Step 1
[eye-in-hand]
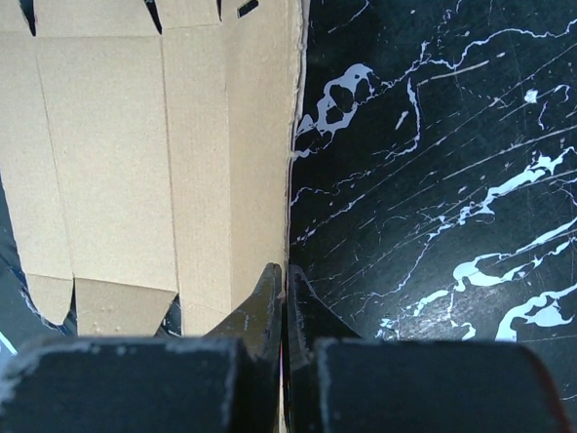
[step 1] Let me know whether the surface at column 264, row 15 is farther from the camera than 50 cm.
No.

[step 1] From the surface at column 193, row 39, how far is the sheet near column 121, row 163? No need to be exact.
About 9 cm.

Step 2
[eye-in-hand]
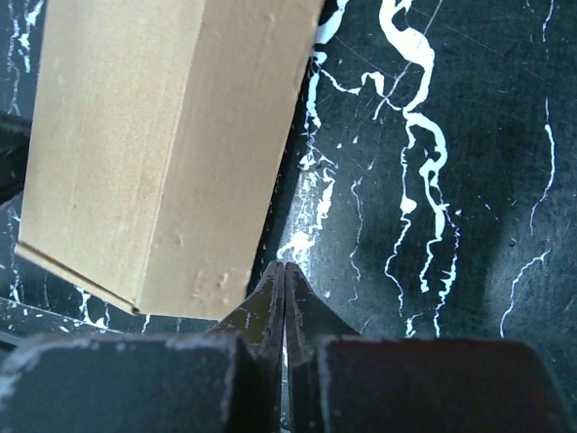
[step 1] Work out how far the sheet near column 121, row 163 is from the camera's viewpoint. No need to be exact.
About 26 cm.

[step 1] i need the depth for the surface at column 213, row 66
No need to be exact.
About 23 cm.

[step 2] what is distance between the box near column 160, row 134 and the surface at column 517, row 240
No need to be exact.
About 16 cm.

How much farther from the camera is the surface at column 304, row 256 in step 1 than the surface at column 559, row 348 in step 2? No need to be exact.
9 cm.

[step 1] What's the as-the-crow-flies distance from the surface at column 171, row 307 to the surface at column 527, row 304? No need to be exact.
About 23 cm.

